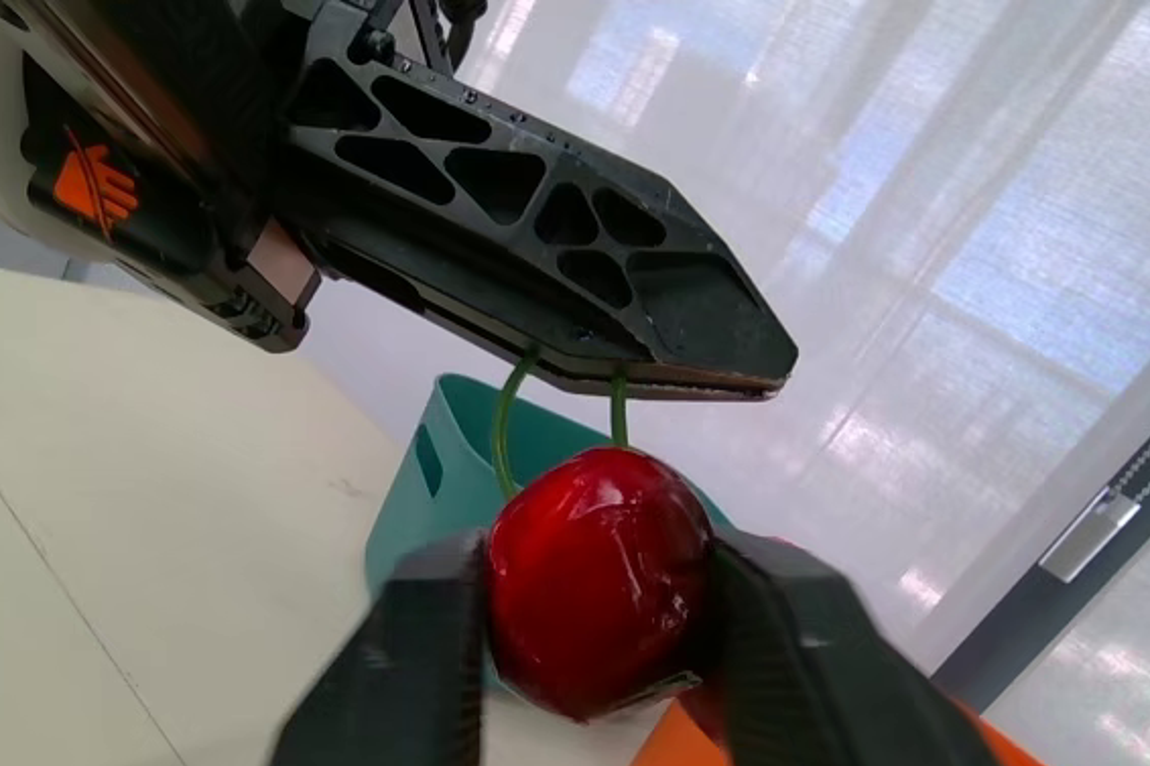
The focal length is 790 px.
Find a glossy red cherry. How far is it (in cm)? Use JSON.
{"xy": [596, 533], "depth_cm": 8.6}
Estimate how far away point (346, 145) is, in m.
0.109
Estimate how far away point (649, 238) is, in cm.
10.6
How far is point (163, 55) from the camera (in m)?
0.091
